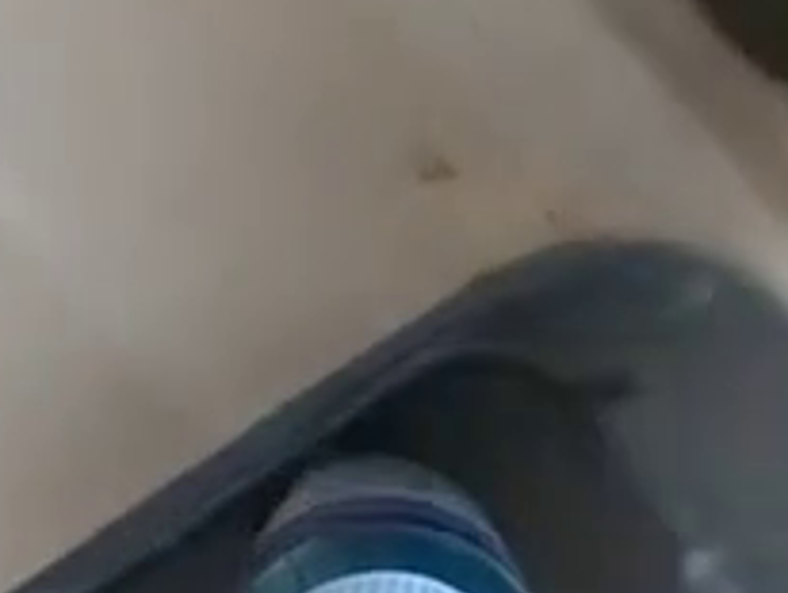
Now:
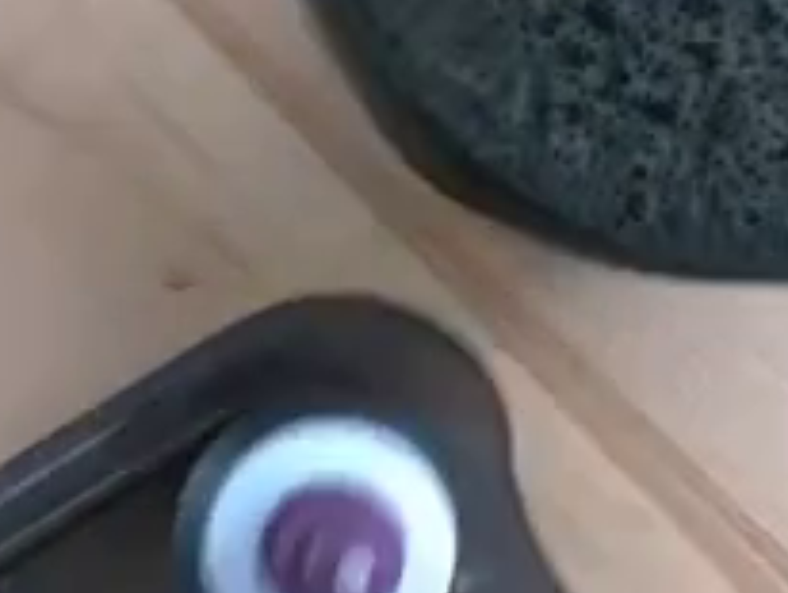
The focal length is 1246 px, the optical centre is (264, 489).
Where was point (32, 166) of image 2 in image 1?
[263, 25]
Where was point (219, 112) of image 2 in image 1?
out of view
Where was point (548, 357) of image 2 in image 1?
out of view
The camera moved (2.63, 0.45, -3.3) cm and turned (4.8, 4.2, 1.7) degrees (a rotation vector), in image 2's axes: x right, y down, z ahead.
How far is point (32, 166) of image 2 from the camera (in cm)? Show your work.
Same point in image 1: (263, 25)
Lens distortion: small
Without the rotation = (263, 25) rotated by (-4.8, -4.2, -1.7) degrees = (161, 141)
Disparity in x = 161 − 32 = 129 px
Pixels from centre = 161 − 264 = -103 px
Depth = (focal length × move right − pixels from centre × move ahead) / disparity = (1246 × 2.63 − (-103) × (-3.3)) / 129 = (3276.98 − 339.9) / 129 = 2937.08 / 129 = 22.8 cm
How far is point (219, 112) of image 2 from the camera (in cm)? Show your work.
Same point in image 1: out of view, so can't triangulate
Depth by eye ≈ 22.7 cm
